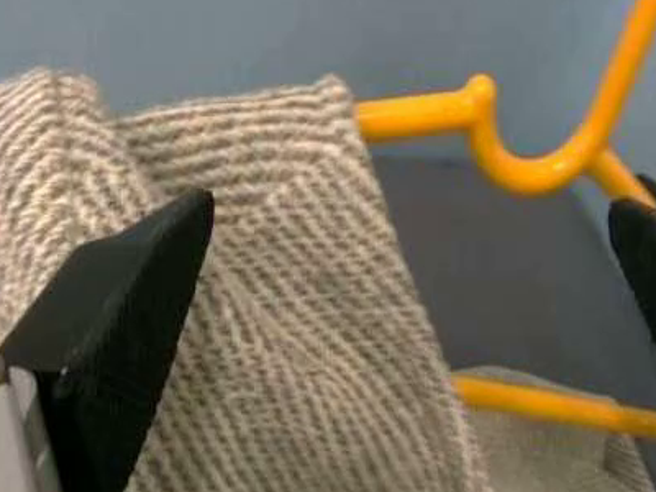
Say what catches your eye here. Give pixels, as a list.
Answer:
- garment (274,312)
- hanger (651,0)

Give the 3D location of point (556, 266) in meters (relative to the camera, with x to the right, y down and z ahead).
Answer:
(0.263, 0.018, 0.592)

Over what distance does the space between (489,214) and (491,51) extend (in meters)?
0.145

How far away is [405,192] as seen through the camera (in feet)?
2.107

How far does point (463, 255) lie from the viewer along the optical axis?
59.1 cm

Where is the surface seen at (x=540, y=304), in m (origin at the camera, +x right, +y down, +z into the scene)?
(0.229, 0.047, 0.559)

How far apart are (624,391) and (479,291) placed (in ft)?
0.519

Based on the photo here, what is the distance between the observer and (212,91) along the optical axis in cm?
58.8

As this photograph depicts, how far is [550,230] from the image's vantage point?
2.050ft

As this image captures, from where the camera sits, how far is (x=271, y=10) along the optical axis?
1.797 ft

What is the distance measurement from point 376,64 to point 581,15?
0.816ft

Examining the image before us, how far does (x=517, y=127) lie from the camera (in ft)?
2.248

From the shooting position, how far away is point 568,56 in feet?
2.069

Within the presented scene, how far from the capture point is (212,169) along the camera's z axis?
5.88 inches

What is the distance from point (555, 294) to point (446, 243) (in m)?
0.125
